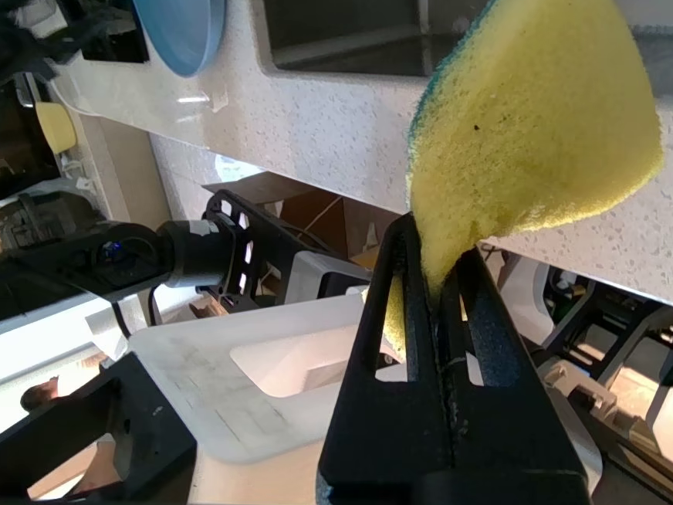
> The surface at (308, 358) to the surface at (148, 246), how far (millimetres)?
Approximately 286 mm
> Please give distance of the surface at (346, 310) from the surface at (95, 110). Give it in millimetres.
Approximately 809 mm
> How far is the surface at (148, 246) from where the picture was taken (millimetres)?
Approximately 612 mm
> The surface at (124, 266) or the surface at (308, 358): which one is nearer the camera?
The surface at (308, 358)
